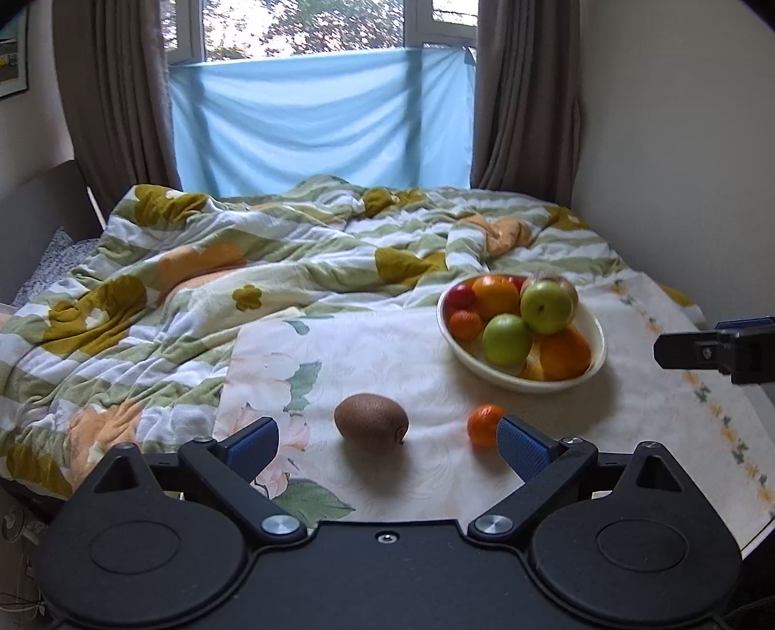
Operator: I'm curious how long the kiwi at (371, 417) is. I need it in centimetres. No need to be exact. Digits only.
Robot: 6
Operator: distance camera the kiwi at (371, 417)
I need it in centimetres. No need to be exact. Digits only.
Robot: 28
